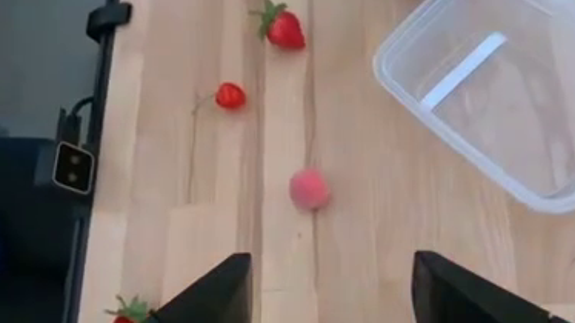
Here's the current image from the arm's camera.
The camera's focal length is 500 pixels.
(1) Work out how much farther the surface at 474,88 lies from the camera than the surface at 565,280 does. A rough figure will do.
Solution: around 7 centimetres
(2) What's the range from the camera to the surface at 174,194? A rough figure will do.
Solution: around 46 centimetres
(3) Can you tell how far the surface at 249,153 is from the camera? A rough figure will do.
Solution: around 44 centimetres
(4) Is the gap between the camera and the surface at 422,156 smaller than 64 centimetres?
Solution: yes
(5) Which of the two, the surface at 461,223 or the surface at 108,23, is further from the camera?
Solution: the surface at 108,23
